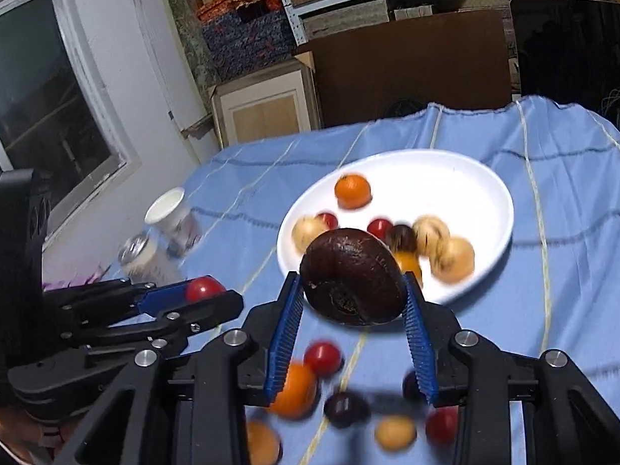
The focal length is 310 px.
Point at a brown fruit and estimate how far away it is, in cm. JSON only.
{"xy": [351, 279], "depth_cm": 10.0}
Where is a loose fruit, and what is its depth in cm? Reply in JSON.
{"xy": [295, 392], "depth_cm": 18.7}
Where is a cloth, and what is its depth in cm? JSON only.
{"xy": [576, 262], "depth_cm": 22.9}
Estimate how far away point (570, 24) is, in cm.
75.1
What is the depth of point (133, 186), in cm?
120.5
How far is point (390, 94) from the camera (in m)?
1.245
